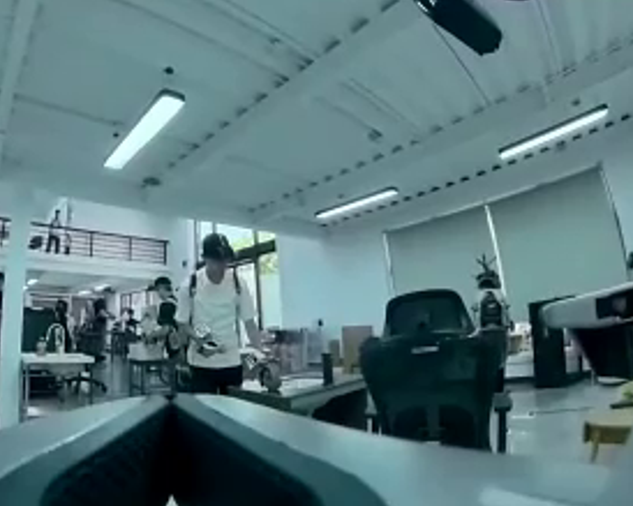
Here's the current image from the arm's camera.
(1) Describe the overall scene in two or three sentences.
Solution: This is a large, open indoor workspace with a high white ceiling, long ceiling lights and an upper level with a railing. A person in a white T-shirt and dark cap stands by a table, with other people further back. A dark, high-backed office chair stands nearer the camera, and large covered windows are on the right.
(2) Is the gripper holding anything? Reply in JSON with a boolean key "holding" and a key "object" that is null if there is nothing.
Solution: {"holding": false, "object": null}
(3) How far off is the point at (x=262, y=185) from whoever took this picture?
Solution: 4.68 m
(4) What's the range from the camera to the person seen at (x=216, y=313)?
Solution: 2.18 m
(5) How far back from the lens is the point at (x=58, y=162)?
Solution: 3.03 m
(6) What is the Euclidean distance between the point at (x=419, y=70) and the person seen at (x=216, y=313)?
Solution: 2.47 m
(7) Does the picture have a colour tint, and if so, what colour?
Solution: Yes, a blue-green tint.
